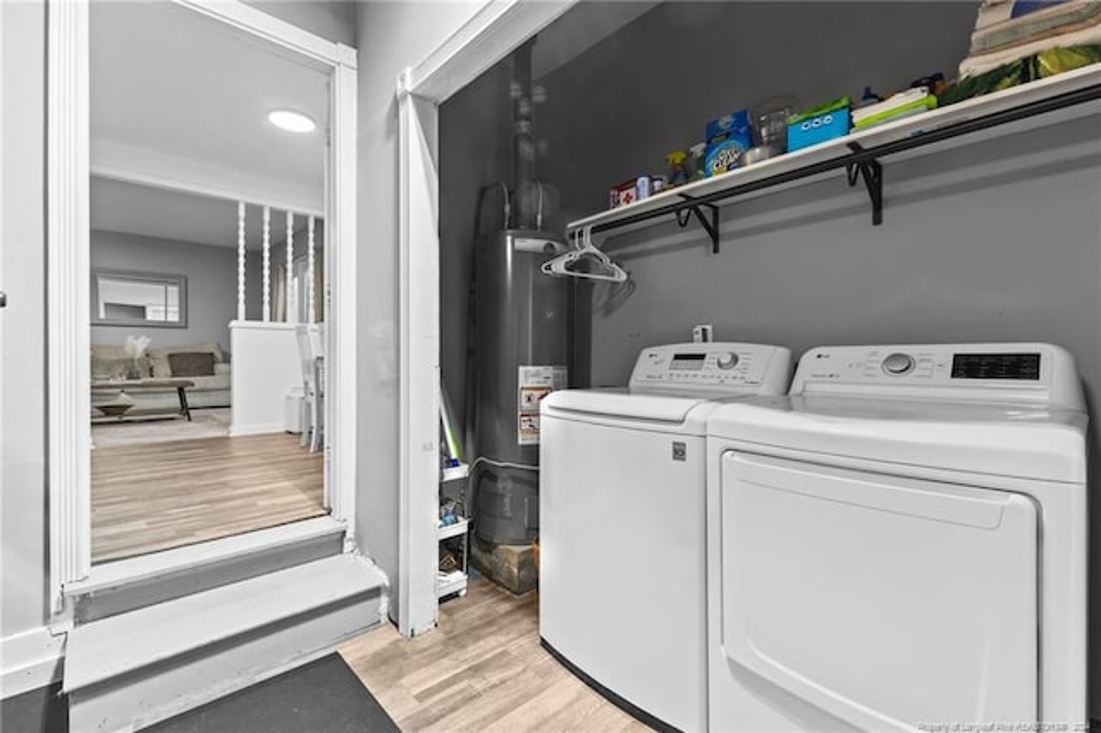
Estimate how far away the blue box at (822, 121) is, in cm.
140.3
